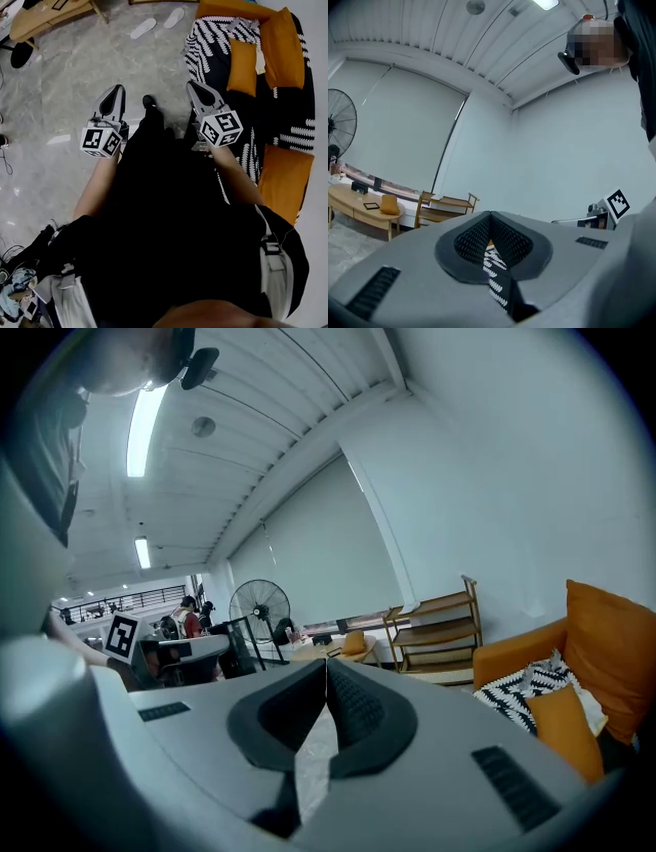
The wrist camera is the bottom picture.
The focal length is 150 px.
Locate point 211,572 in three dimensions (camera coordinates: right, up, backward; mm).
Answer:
(-3374, 390, -3835)

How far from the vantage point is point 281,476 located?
1786 mm

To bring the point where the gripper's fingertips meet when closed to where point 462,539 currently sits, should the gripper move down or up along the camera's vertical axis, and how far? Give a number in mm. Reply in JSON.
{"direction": "up", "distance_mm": 416}

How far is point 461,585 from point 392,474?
44.24 inches

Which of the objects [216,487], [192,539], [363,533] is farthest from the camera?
[192,539]

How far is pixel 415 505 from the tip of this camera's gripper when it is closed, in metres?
1.454

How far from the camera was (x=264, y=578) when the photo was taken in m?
2.694

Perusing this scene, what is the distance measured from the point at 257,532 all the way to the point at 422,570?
2687 mm

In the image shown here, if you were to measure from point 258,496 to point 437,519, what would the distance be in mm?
2366

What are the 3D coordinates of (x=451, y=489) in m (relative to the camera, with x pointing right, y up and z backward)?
(0.976, 0.774, -0.934)

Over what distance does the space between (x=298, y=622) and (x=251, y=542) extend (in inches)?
71.93

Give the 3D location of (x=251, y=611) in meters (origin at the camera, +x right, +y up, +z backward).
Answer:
(-1.002, -0.323, -1.843)

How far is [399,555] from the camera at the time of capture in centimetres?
128.2

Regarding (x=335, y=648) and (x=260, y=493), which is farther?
(x=260, y=493)

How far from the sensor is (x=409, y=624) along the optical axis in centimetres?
135.9

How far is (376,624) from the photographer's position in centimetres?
182.9

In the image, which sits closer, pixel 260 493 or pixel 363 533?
pixel 363 533

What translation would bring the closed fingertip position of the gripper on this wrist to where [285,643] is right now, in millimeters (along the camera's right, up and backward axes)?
(-703, -887, -2270)

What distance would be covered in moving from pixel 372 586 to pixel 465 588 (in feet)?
2.855

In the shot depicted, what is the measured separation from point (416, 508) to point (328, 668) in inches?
56.95

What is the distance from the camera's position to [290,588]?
7.671 feet

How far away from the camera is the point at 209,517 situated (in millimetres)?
2243

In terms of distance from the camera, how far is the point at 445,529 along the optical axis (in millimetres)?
1033

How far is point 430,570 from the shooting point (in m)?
1.156

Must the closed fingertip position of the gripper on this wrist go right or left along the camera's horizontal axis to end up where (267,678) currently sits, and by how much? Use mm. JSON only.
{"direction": "left", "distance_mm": 26}

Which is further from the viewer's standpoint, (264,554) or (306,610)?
(264,554)

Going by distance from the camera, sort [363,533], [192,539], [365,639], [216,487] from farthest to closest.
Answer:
[192,539] → [216,487] → [363,533] → [365,639]
